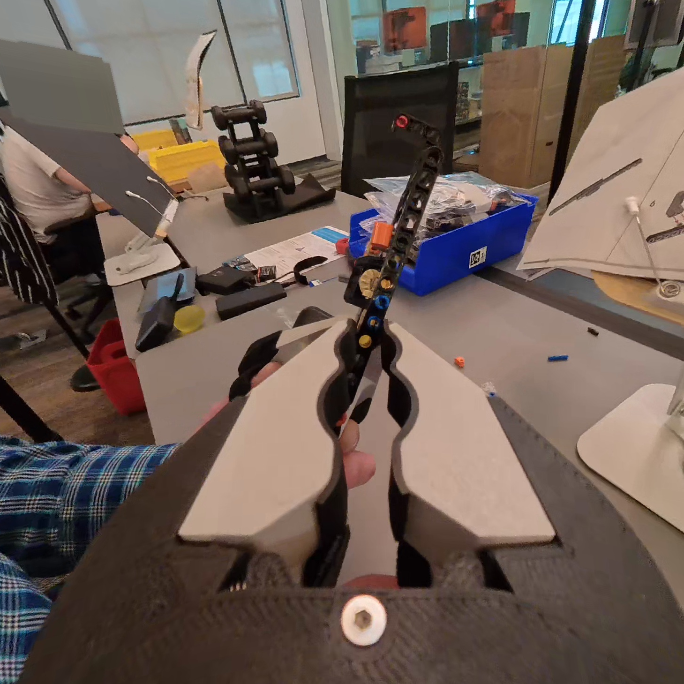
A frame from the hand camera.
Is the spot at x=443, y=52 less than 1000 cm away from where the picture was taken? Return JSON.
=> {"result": true}
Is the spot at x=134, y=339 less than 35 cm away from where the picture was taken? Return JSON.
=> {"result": false}
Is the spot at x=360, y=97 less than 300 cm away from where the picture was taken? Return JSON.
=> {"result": true}
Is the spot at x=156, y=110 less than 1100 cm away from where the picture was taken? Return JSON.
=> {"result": true}
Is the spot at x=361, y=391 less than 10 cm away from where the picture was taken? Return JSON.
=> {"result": false}
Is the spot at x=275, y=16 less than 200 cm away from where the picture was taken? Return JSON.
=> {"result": false}
